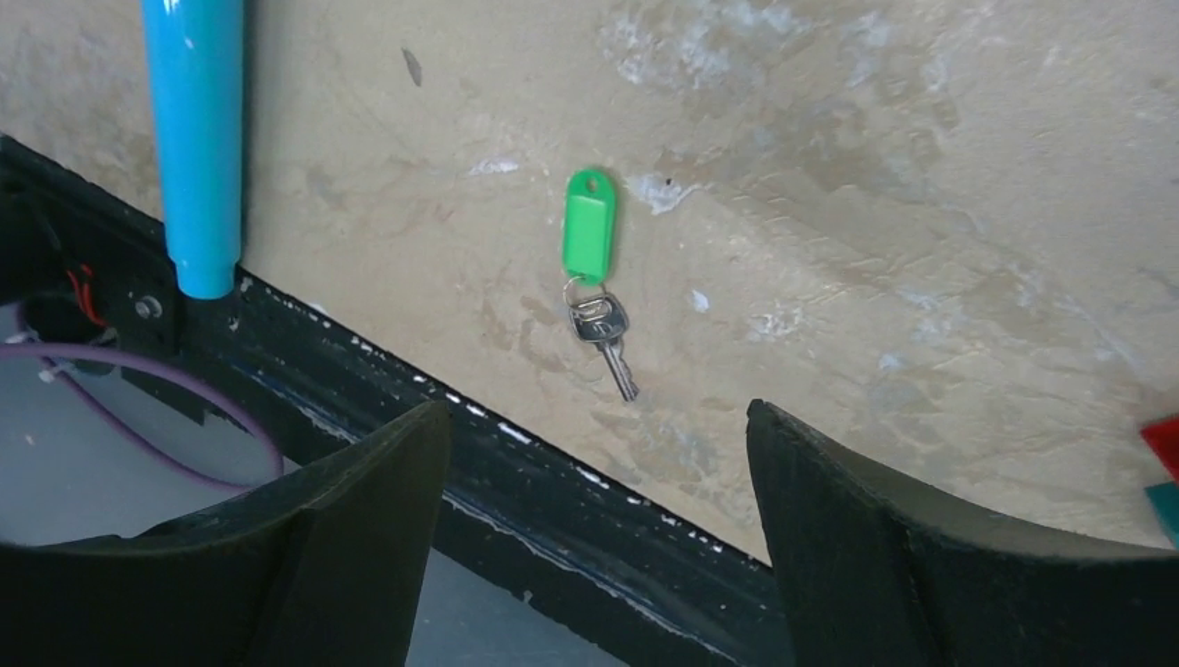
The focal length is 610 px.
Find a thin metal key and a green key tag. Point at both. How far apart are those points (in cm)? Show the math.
Thin metal key: pixel (599, 320), depth ≈ 26.5 cm
Green key tag: pixel (591, 202), depth ≈ 23.8 cm
Difference in the image plane ≈ 4.6 cm
Depth difference = 26.5 - 23.8 = 2.7 cm
Straight-line distance = √(difference in the image plane² + depth difference²) = √(4.6² + 2.7²) = 5.3 cm
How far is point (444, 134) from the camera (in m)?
0.25
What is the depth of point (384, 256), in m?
0.29
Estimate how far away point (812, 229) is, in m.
0.22
